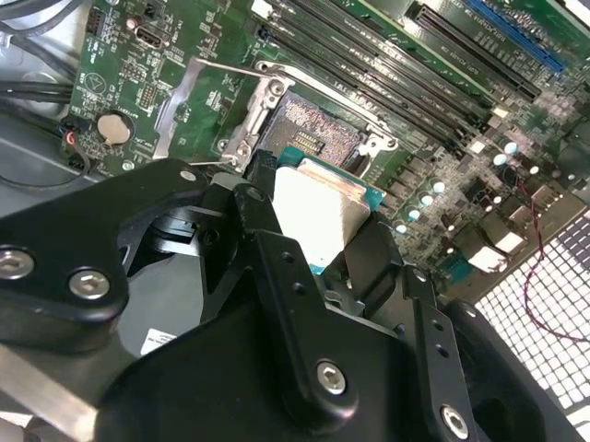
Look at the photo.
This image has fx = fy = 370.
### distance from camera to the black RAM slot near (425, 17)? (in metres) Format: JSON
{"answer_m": 0.193}

